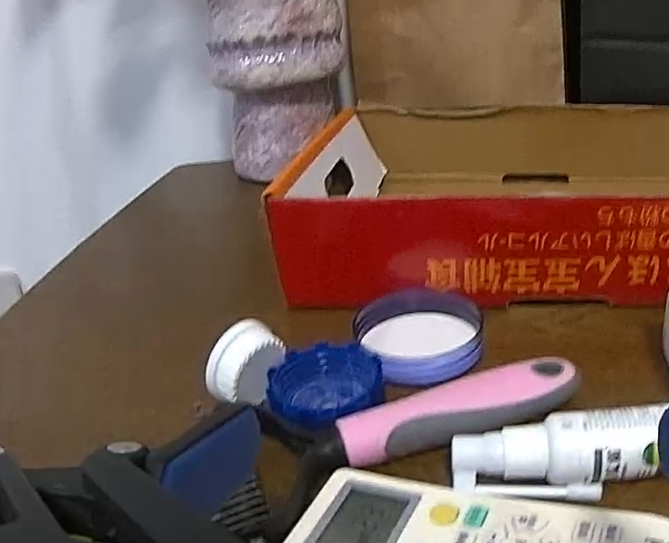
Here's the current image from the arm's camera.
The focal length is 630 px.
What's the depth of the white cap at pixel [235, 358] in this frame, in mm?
281 mm

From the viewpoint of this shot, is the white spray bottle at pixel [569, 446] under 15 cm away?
nope

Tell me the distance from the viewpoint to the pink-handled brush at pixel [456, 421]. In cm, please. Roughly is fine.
25 cm

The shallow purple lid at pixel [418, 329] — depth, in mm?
332 mm

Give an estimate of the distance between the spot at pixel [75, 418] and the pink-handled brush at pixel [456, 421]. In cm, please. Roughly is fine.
20 cm

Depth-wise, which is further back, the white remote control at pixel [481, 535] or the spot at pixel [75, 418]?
the spot at pixel [75, 418]

